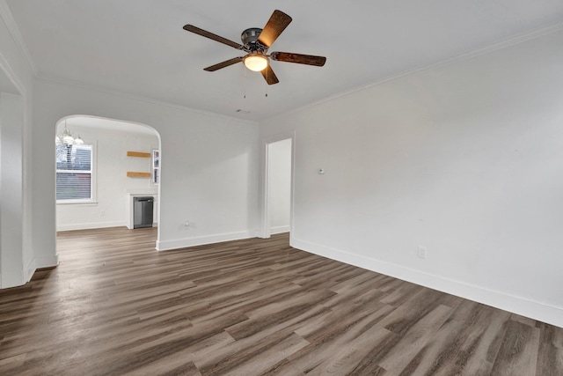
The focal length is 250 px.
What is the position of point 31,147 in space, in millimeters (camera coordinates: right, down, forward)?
(-3240, -524, 3246)

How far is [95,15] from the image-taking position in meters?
2.12

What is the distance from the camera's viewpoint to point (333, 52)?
267 centimetres

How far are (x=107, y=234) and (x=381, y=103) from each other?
616cm

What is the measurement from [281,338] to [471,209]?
2.32 metres

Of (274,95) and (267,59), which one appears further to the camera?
(274,95)

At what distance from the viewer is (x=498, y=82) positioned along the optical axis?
2.48 meters

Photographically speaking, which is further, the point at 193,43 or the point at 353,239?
the point at 353,239

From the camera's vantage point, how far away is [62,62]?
2.93 metres

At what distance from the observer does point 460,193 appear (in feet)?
8.91

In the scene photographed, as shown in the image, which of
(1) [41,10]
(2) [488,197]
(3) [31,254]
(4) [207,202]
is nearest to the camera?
(1) [41,10]

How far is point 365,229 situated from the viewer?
357cm

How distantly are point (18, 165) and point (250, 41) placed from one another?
113 inches

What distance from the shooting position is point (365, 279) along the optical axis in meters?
3.17

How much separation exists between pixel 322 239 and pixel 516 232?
8.00 feet

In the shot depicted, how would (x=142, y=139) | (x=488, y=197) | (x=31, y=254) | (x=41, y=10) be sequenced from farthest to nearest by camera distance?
(x=142, y=139) → (x=31, y=254) → (x=488, y=197) → (x=41, y=10)

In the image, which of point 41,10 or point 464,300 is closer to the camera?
point 41,10

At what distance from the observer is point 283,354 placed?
1.77 metres

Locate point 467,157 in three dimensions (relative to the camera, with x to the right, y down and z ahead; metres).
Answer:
(1.98, -0.33, 2.67)

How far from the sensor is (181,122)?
458cm

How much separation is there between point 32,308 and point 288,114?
4.33m

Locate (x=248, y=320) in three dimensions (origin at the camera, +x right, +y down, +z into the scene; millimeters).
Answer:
(-288, 1160, 2189)

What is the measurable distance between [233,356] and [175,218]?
3260mm
